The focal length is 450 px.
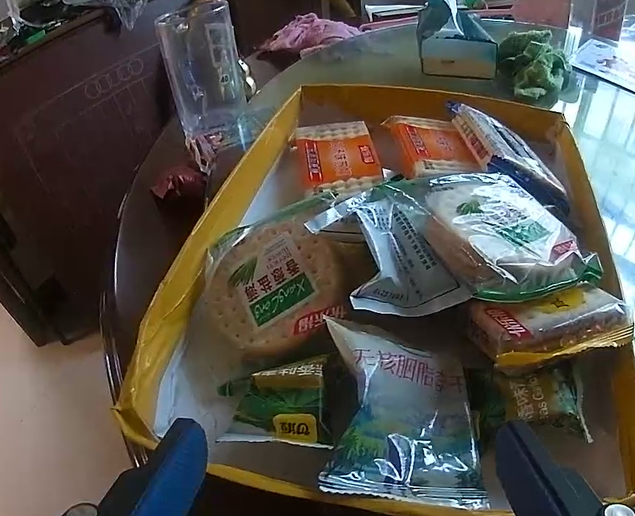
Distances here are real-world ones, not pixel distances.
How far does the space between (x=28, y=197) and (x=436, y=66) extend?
41.09 inches

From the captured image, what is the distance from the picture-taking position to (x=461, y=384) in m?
0.18

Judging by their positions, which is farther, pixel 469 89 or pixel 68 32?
pixel 68 32

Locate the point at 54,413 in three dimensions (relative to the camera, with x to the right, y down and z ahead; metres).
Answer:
(-0.764, 0.421, 1.061)

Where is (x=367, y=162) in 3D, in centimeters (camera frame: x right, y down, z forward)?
(3.4, -6.7, 30.3)

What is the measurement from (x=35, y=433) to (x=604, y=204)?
1375 mm

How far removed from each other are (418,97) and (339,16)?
145.0 cm

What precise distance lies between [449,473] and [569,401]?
5.9 centimetres

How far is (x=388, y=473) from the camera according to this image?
141 millimetres

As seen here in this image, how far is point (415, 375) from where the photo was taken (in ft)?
0.55

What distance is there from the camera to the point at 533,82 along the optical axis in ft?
1.40

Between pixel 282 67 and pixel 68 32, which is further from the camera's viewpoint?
pixel 68 32

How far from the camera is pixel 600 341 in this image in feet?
0.52

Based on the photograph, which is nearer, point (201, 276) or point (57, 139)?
point (201, 276)

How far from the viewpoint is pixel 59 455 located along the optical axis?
3.187 feet

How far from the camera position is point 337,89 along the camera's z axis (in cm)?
35.8

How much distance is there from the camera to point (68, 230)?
111.4 cm

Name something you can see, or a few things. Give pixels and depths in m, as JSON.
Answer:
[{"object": "dark cabinet", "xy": [67, 142], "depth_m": 1.023}, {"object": "shallow yellow-rimmed box", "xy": [584, 201], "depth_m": 0.246}, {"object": "pale blue-green pouch", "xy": [403, 409], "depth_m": 0.157}, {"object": "round cracker pack", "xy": [273, 286], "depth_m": 0.214}]
